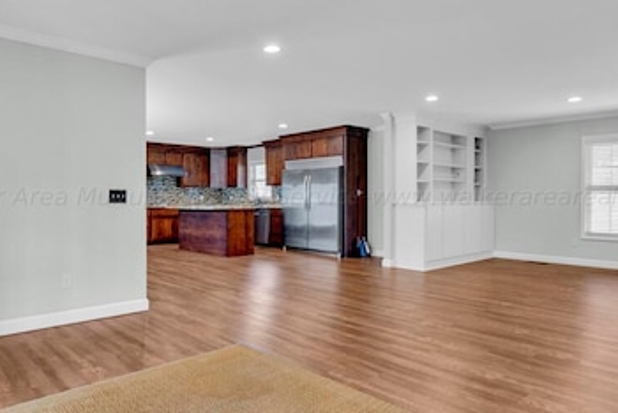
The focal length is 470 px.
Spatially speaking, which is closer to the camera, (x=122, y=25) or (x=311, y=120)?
(x=122, y=25)

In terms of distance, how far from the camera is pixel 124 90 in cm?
402

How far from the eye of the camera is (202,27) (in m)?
3.33

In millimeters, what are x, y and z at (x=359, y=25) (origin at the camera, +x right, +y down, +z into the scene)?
(349, -1307, 3379)

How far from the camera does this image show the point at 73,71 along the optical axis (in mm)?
3718

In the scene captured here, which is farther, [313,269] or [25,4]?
[313,269]

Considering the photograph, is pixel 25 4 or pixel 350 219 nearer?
pixel 25 4

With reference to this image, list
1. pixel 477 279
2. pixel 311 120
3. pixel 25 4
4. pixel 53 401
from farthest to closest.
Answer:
pixel 311 120
pixel 477 279
pixel 25 4
pixel 53 401

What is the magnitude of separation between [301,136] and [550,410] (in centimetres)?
682

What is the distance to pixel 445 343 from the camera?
11.8 feet

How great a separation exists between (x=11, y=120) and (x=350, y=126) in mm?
5590

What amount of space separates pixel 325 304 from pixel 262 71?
7.85 ft

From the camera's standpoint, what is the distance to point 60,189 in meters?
3.67

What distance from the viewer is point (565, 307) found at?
4.79 metres

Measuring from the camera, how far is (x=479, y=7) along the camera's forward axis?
3090 mm

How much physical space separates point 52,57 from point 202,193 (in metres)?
7.89

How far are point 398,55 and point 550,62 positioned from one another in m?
1.43

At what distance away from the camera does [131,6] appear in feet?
9.61

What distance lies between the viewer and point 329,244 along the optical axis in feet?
27.4

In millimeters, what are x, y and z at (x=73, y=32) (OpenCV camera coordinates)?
(-1806, -1331, 3421)

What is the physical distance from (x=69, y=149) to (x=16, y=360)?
167 centimetres

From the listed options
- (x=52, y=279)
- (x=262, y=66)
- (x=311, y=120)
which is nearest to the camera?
(x=52, y=279)

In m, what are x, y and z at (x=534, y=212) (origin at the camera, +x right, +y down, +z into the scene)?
(3.69, 0.09, 8.07)
